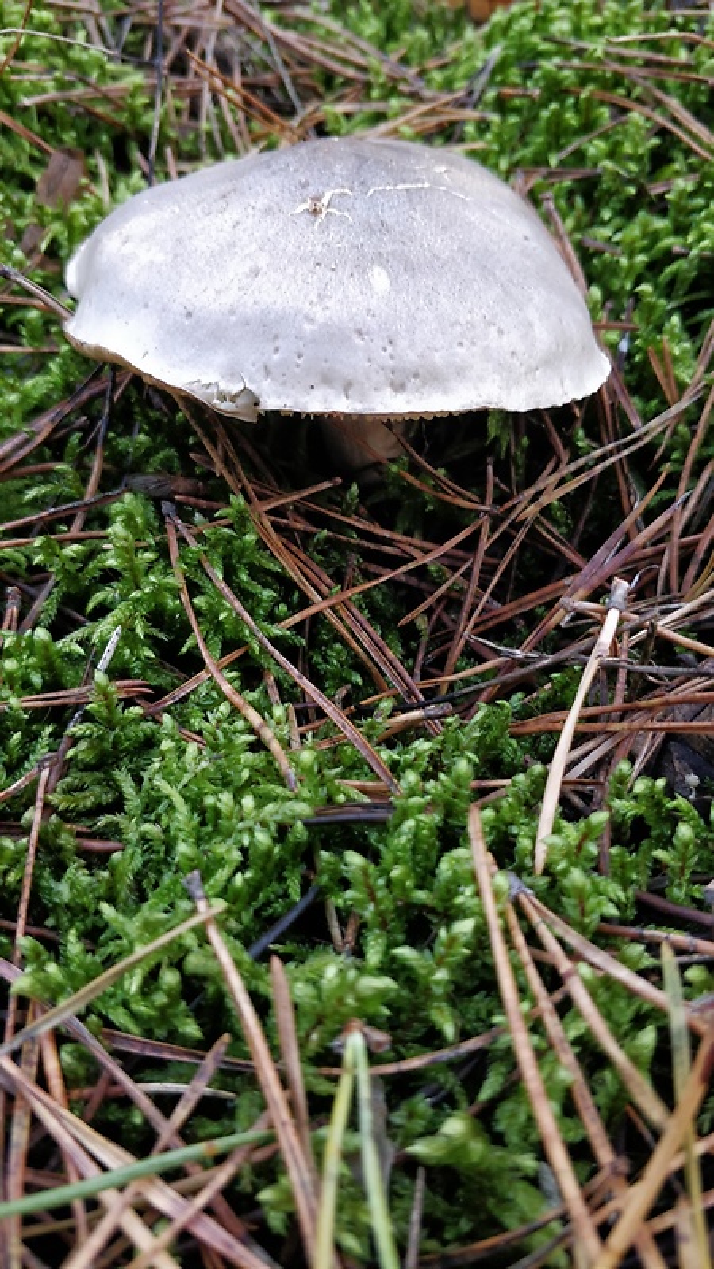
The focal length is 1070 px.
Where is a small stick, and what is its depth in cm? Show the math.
Position in the image: (571, 717)
Edge pixels: (537, 873), (619, 578)
Span in pixels = sqrt((619 - 537)^2 + (873 - 578)^2) = 306 px
True span: about 4.2 cm
Distance = focal length * true span / span in pixels = 1070 * 4.2 / 306 = 14.7 cm
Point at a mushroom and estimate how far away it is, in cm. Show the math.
Position in the image: (337, 289)
Edge pixels: (70, 270), (584, 308)
Span in pixels = sqrt((584 - 70)^2 + (308 - 270)^2) = 515 px
True span: about 7.3 cm
Distance = focal length * true span / span in pixels = 1070 * 7.3 / 515 = 15.2 cm
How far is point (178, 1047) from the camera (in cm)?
11.9
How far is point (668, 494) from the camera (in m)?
0.182
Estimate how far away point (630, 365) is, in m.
0.194
